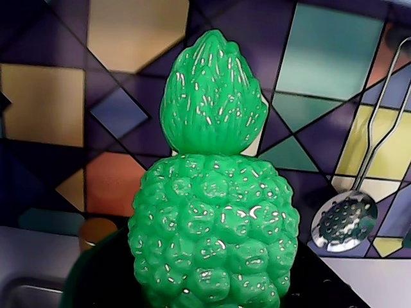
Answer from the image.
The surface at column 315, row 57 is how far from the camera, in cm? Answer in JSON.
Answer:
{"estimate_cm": 27.0}
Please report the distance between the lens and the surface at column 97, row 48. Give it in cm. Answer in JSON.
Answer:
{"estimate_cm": 24.8}
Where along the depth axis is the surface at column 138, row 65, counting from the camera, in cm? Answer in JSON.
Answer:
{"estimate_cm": 25.7}
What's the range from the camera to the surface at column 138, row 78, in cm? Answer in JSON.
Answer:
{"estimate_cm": 26.2}
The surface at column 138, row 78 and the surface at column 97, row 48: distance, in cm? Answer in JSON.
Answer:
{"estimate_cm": 3.1}
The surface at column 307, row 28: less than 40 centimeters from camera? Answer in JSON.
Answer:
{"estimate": true}
